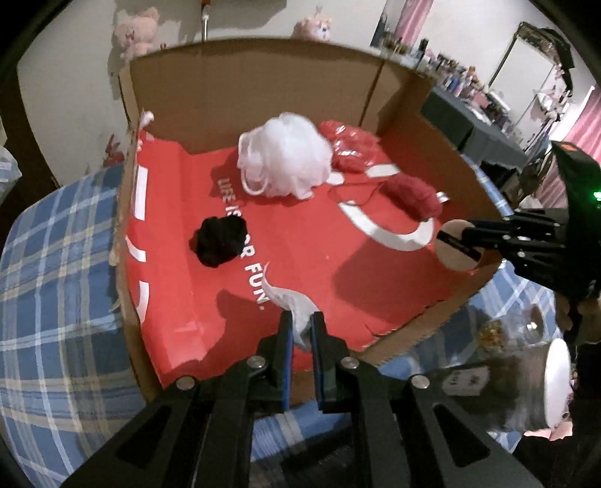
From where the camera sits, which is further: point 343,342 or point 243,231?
point 243,231

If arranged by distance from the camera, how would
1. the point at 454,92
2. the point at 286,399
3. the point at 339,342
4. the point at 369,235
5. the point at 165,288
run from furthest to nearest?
the point at 454,92, the point at 369,235, the point at 165,288, the point at 339,342, the point at 286,399

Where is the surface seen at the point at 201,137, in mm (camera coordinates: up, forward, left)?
(138, 215, 112)

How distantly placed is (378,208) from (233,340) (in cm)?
19.9

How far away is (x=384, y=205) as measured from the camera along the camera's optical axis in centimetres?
24.8

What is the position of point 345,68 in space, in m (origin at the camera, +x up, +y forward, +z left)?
(0.224, 0.196, -0.051)

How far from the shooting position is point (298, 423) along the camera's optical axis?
0.131 m

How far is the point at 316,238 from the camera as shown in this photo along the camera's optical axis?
20.5cm

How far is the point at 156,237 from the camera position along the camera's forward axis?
0.483ft

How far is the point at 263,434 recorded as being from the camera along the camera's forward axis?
12.4cm

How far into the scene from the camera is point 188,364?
0.398ft

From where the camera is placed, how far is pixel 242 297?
0.168 meters

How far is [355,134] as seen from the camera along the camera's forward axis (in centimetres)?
22.6

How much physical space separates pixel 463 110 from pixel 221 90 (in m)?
1.072

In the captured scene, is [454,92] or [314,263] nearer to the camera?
[314,263]

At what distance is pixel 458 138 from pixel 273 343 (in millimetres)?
1018

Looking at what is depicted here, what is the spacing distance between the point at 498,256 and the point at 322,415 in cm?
26.4

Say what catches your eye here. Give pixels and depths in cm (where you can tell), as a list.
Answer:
- blue plaid cloth [56,282]
- red plush toy [412,195]: 23.5 cm
- black fluffy ball [220,241]: 15.6 cm
- cardboard box [210,83]: 16.2 cm
- pale translucent pouch [294,306]
- red mesh pouf [353,148]
